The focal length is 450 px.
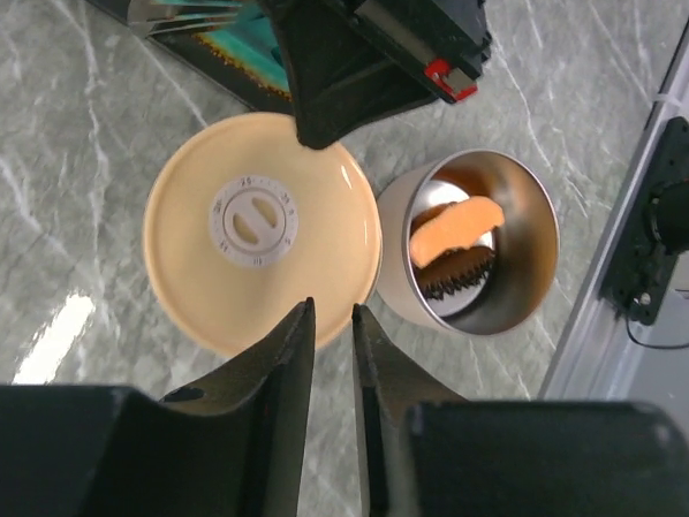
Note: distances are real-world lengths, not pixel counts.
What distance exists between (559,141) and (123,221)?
0.34 meters

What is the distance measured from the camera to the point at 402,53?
13.4 cm

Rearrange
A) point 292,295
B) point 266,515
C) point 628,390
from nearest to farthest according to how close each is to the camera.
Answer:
point 266,515, point 292,295, point 628,390

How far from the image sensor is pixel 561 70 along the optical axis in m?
0.38

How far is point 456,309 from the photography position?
1.062 feet

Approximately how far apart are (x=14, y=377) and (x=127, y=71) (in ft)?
0.57

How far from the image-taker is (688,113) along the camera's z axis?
0.45 m

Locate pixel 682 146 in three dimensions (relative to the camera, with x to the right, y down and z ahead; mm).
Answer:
(328, -108, 427)

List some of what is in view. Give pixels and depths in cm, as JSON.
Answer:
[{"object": "open tin", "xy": [537, 228], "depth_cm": 30.1}, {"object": "cream-lidded tin", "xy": [260, 228], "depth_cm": 21.8}]

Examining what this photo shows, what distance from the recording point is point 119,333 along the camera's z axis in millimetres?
252

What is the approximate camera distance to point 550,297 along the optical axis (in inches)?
14.66

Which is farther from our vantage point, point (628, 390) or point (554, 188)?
point (628, 390)

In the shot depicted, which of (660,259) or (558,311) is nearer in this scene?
(558,311)

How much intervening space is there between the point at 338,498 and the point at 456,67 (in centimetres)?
27.6

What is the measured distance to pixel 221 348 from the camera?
20.1 cm

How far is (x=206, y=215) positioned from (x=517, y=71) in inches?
11.43

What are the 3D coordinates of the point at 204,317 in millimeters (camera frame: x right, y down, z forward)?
(-62, 26, 201)

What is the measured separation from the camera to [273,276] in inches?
8.65
